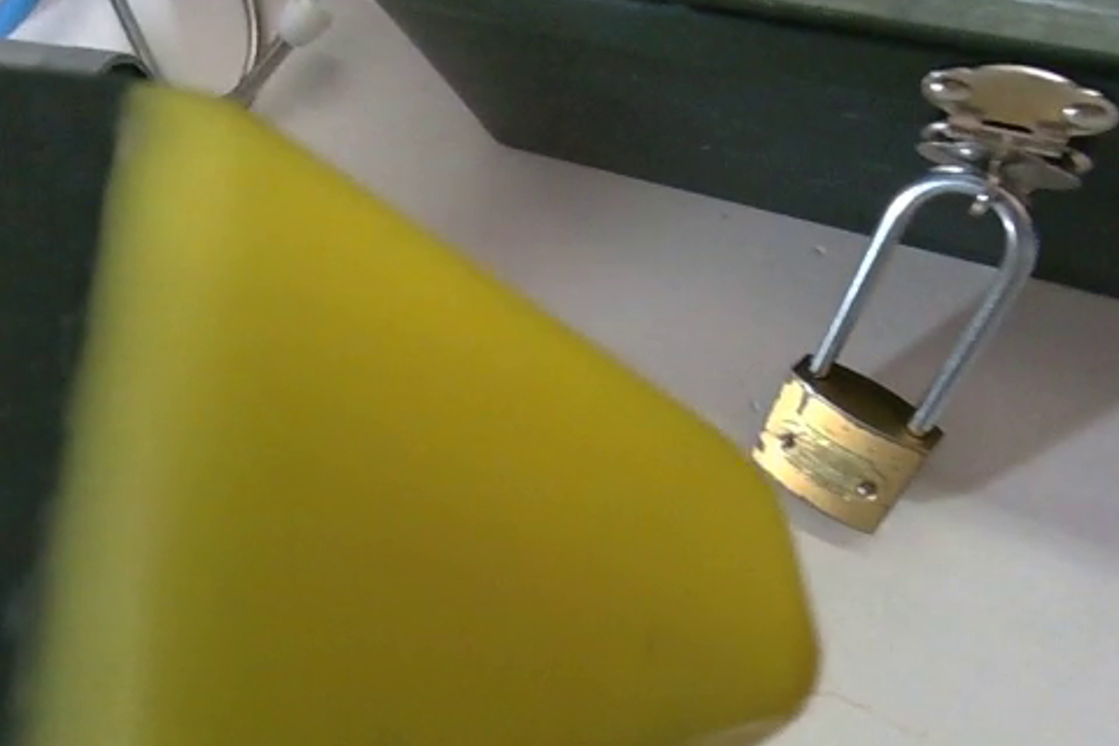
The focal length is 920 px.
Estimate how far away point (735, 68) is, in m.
0.14
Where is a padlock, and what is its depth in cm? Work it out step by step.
Position in the image: (845, 444)
Opposite edges: (840, 306), (961, 376)
Size in the image = √((961 − 840)² + (376 − 306)²) = 140 px
Actual size ≈ 2.4 cm
Depth = focal length × actual size ÷ size in the image = 920 × 2.4 ÷ 140 = 15.8 cm
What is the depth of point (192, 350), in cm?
3.2
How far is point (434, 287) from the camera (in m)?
0.04
